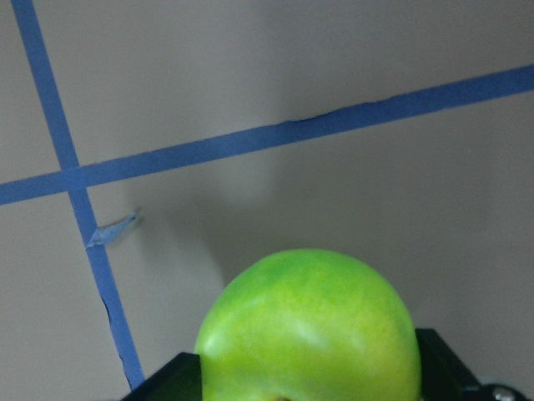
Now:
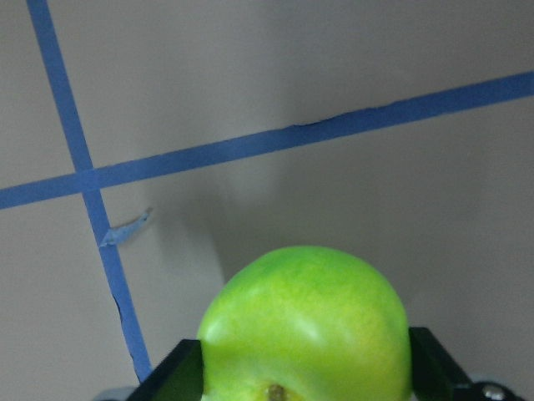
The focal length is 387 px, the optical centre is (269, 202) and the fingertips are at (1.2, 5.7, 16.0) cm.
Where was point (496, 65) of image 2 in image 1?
[498, 57]
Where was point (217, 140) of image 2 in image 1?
[208, 137]
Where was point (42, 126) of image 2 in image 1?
[25, 121]
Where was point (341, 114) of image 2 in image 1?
[338, 109]
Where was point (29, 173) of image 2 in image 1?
[12, 171]
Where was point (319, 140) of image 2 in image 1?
[314, 136]
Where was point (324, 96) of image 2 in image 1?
[320, 90]
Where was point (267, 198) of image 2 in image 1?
[261, 197]
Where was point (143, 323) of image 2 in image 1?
[132, 325]
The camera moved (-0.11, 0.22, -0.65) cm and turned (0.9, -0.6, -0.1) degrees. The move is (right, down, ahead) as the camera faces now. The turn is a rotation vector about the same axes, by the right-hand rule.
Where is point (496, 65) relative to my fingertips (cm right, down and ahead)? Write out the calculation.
Match in image 1: (498, 57)
Lens distortion: small
With the camera's turn undone = (498, 57) rotated by (-0.9, 0.6, 0.1) degrees = (502, 63)
Shift in x = 502 − 496 = 6 px, too small to triangulate
Estimated depth ≈ 15.6 cm
Right of the camera = (x − centre x) × depth / focal length = (496 − 269) × 15.6 / 387 = 9.2 cm
Down from the camera = (y − centre y) × depth / focal length = (65 − 202) × 15.6 / 387 = -5.5 cm
From the fingertips = (right, down, depth) − fingertips = (9.2, -5.5, 15.6) − (1.2, 5.7, 16.0) = (8.0, -11.2, -0.4) cm
Between the fingers? no
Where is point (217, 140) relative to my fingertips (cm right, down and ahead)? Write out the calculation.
Match in image 1: (208, 137)
Lens distortion: small
With the camera's turn undone = (208, 137) rotated by (-0.9, 0.6, 0.1) degrees = (212, 143)
Shift in x = 212 − 217 = -5 px, too small to triangulate
Estimated depth ≈ 17.3 cm
Right of the camera = (x − centre x) × depth / focal length = (217 − 269) × 17.3 / 387 = -2.3 cm
Down from the camera = (y − centre y) × depth / focal length = (140 − 202) × 17.3 / 387 = -2.8 cm
From the fingertips = (right, down, depth) − fingertips = (-2.3, -2.8, 17.3) − (1.2, 5.7, 16.0) = (-3.5, -8.5, 1.3) cm
Between the fingers? no
